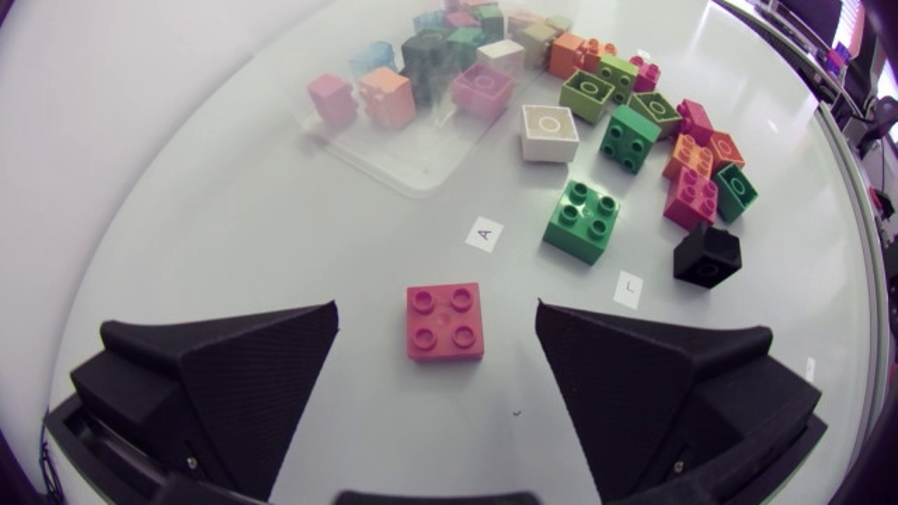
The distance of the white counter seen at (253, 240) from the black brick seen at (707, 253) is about 26.2 cm.
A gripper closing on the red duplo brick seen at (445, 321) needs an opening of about 3.2 cm.
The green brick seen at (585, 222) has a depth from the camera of 14.4 cm.
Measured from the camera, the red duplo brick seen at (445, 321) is 12.8 cm away.
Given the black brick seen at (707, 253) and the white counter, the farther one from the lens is the white counter.
